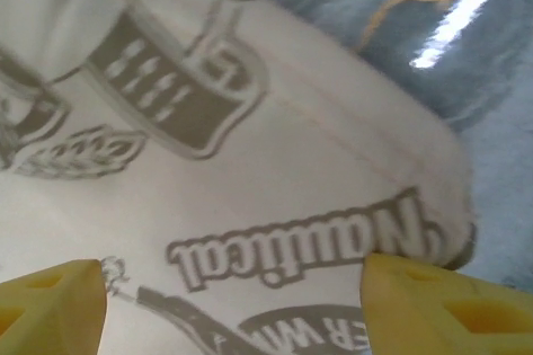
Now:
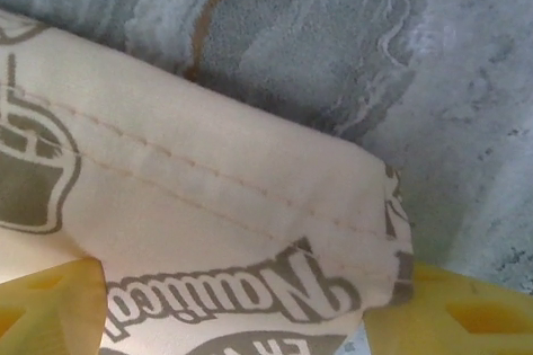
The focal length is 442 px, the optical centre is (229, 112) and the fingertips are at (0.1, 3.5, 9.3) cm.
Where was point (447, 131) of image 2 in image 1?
[524, 140]
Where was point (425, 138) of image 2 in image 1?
[506, 142]
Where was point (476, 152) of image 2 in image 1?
out of view
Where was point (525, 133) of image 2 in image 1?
out of view
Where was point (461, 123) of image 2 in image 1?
out of view
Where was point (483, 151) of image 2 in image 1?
out of view
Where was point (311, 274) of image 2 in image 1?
[415, 216]
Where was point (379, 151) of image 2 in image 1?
[471, 146]
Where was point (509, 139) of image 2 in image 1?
out of view
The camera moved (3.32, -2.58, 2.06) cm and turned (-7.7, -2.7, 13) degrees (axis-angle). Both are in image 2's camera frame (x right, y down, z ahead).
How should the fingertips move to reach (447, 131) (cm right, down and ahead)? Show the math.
Same point in image 1: (524, 140)
Lens distortion: small
Without the rotation = (524, 140) rotated by (7.7, 2.7, -13) degrees = (550, 8)
Parallax in y = 8 - 131 = -123 px
Pixels from centre = 8 - 112 = -104 px
Depth = (focal length · move down - pixels from centre · move ahead) / parallax = (442 · (-2.58) - (-104) · 2.06) / (-123) = (-1140.36 - (-214.24)) / (-123) = -926.12 / (-123) = 7.5 cm
Right of the camera = (x - centre x) · depth / focal length = (447 - 229) · 7.5 / 442 = 3.7 cm
Down from the camera = (y - centre y) · depth / focal length = (131 - 112) · 7.5 / 442 = 0.3 cm
From the fingertips = (right, down, depth) - fingertips = (3.7, 0.3, 7.5) - (0.1, 3.5, 9.3) = (3.6, -3.2, -1.8) cm
Between the fingers? no
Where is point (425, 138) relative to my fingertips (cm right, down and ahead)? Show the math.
Same point in image 1: (506, 142)
Lens distortion: small
Without the rotation = (506, 142) rotated by (7.7, 2.7, -13) degrees = (531, 15)
Parallax in y = 15 - 138 = -123 px
Pixels from centre = 15 - 112 = -97 px
Depth = (focal length · move down - pixels from centre · move ahead) / parallax = (442 · (-2.58) - (-97) · 2.06) / (-123) = (-1140.36 - (-199.82)) / (-123) = -940.54 / (-123) = 7.6 cm
Right of the camera = (x - centre x) · depth / focal length = (425 - 229) · 7.6 / 442 = 3.4 cm
Down from the camera = (y - centre y) · depth / focal length = (138 - 112) · 7.6 / 442 = 0.4 cm
From the fingertips = (right, down, depth) - fingertips = (3.4, 0.4, 7.6) - (0.1, 3.5, 9.3) = (3.3, -3.1, -1.7) cm
Between the fingers? no
